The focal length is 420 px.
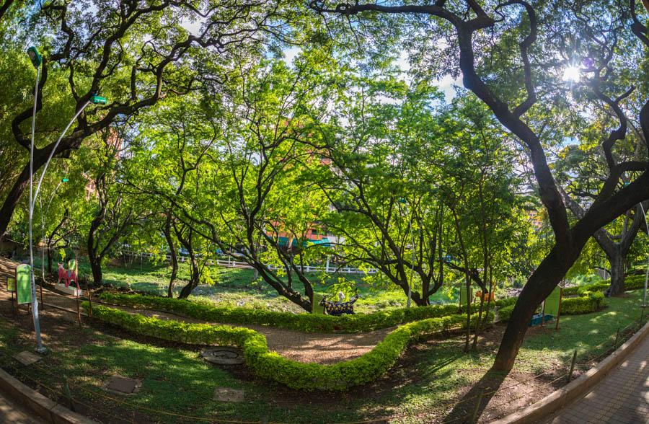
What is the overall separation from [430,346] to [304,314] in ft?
15.1

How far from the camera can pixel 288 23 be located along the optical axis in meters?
13.2

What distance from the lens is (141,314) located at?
45.0ft

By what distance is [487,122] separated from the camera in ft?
35.8

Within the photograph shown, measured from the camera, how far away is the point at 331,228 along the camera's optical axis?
17.4m

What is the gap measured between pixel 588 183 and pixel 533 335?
1259 centimetres

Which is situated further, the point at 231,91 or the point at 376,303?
the point at 376,303

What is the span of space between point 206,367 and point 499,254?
9310 millimetres

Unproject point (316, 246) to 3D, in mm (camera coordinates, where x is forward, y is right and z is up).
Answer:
(17734, -349, -1442)

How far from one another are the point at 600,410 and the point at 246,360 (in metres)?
7.38

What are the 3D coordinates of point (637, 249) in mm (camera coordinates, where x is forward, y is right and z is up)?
(25828, 19212, -2321)

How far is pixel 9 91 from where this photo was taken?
15477 millimetres

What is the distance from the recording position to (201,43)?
44.0 ft

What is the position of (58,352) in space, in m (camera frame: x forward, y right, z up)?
(9.28, -5.87, -3.11)

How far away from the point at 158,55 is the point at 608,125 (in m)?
18.3

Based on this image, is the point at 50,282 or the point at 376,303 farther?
the point at 376,303

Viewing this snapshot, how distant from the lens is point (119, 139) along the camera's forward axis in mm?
19516

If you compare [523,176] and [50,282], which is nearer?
[523,176]

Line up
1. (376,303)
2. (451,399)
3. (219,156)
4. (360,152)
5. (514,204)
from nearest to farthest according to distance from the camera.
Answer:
(451,399) → (514,204) → (360,152) → (219,156) → (376,303)

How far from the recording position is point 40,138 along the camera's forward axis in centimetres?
1616

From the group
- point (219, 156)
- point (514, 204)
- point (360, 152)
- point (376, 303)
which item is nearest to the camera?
point (514, 204)

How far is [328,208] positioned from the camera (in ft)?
65.0

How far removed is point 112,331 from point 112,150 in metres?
9.54
